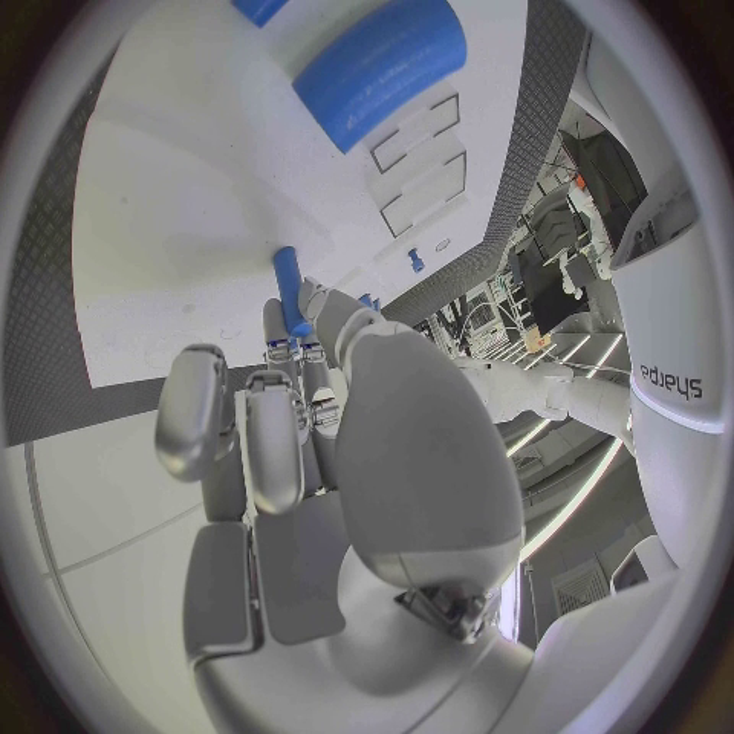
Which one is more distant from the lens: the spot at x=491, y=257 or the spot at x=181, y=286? the spot at x=491, y=257
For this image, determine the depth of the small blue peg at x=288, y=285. 12 centimeters
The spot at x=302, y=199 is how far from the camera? 11 centimeters
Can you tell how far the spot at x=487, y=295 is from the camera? 210 centimeters
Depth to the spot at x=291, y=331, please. 12 centimeters
